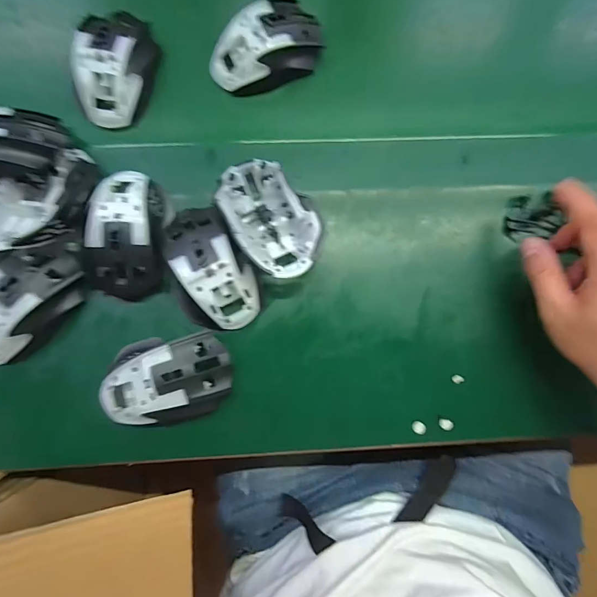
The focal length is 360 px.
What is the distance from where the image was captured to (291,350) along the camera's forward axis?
13.64 inches

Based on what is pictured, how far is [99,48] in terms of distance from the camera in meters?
0.33

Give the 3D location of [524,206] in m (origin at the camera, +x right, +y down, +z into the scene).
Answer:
(0.229, -0.093, 0.365)

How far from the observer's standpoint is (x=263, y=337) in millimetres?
344

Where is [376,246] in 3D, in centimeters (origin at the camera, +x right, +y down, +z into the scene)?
(7.7, -5.1, 35.5)

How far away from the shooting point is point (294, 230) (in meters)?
0.34

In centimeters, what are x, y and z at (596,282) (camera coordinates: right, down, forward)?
(22.6, -1.2, 27.5)

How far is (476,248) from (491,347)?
0.10m

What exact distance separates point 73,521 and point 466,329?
377 millimetres

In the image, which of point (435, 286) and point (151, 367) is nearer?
point (151, 367)

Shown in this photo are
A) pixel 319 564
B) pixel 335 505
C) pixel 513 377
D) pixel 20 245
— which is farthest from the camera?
pixel 335 505

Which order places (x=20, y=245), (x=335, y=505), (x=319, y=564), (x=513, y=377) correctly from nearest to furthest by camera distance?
(x=20, y=245)
(x=319, y=564)
(x=513, y=377)
(x=335, y=505)

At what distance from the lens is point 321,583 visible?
0.994 feet

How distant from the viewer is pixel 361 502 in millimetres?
380

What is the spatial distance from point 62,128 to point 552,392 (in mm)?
524

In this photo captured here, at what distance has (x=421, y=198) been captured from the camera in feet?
1.17

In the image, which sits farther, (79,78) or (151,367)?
(79,78)

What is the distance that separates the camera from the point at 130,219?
1.011ft

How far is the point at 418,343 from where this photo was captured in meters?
0.35

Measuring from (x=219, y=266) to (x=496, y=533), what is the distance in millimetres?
381

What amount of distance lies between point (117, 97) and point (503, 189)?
1.276 ft

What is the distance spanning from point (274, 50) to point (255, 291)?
0.23 m

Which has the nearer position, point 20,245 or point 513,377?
point 20,245
